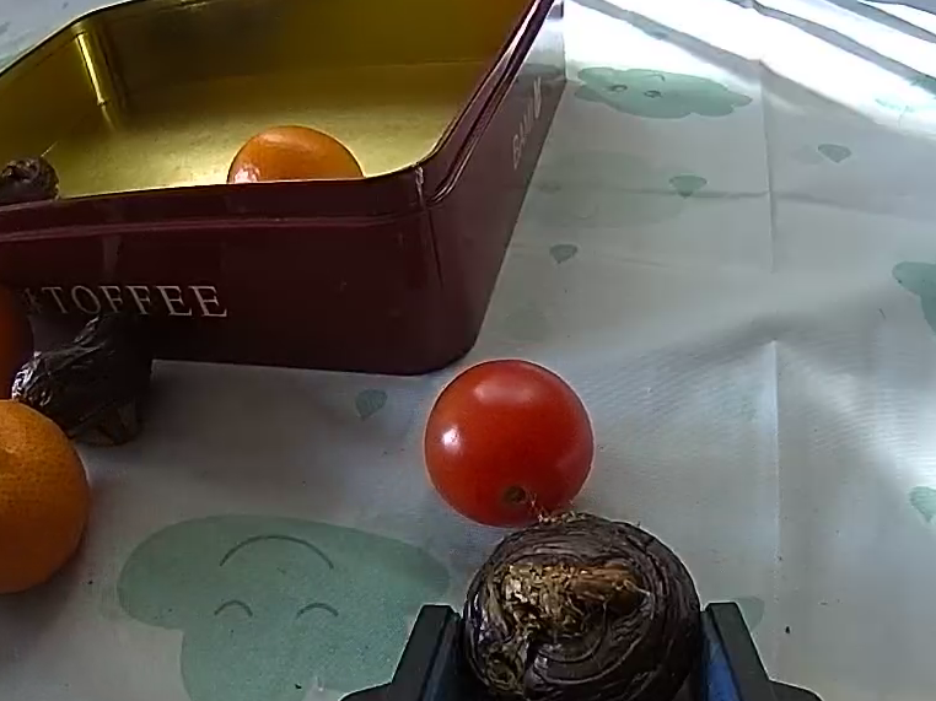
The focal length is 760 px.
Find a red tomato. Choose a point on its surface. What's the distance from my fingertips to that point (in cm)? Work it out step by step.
Where the fingertips would meet: at (584, 643), depth ≈ 12.9 cm
Red tomato: at (507, 440), depth ≈ 12.8 cm
Forward = object depth - fingertip depth = 12.8 - 12.9 = -0.1 cm
Right of the fingertips ≈ -1.3 cm
Down from the fingertips ≈ -3.6 cm
Straight-line distance = sqrt(forward^2 + right^2 + down^2) = sqrt((-0.1)^2 + (-1.3)^2 + (-3.6)^2) = 3.8 cm
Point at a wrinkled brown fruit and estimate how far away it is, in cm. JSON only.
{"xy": [577, 642], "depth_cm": 10.5}
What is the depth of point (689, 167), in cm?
22.6
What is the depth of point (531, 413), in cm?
13.0
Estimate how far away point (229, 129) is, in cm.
25.9
